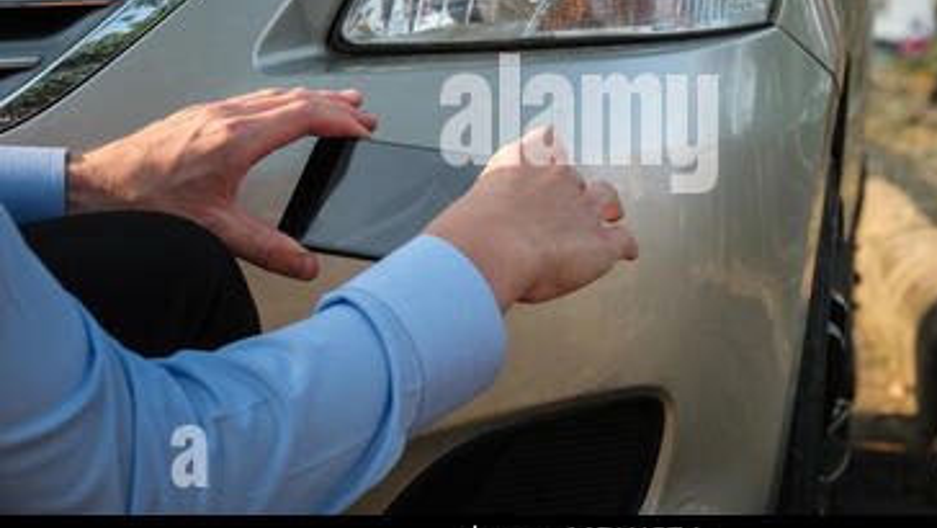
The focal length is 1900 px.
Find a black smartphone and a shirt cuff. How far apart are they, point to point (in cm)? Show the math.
Black smartphone: pixel (371, 197), depth ~ 135.3 cm
Shirt cuff: pixel (438, 320), depth ~ 110.1 cm
Difference across the image ~ 9.4 cm
Depth difference = 135.3 - 110.1 = 25.2 cm
Straight-line distance = sqrt(difference across the image**2 + depth difference**2) = sqrt(9.4**2 + 25.2**2) = 26.9 cm
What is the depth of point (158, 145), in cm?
137.4
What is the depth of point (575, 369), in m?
1.362
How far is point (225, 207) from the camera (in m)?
1.372
